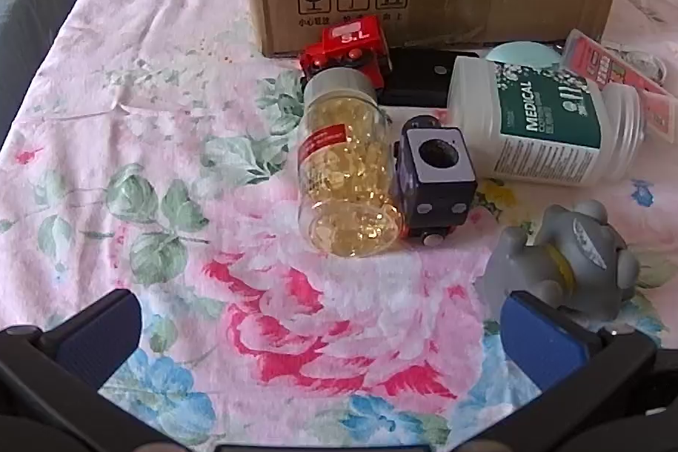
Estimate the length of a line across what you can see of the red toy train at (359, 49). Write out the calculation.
Real span ≈ 4.6 cm
Edges: (313, 44), (388, 53)
Span in the image = √((388 − 313)² + (53 − 44)²) = 76 px
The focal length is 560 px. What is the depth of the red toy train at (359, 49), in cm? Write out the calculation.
Depth = focal length × real span ÷ span in the image = 560 × 4.6 ÷ 76 = 33.9 cm
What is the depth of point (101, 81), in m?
0.348
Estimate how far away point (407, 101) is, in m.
0.324
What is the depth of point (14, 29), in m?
0.596
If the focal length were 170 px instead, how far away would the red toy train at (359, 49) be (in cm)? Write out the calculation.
Depth = focal length × real span ÷ span in the image = 170 × 4.6 ÷ 76 = 10.3 cm
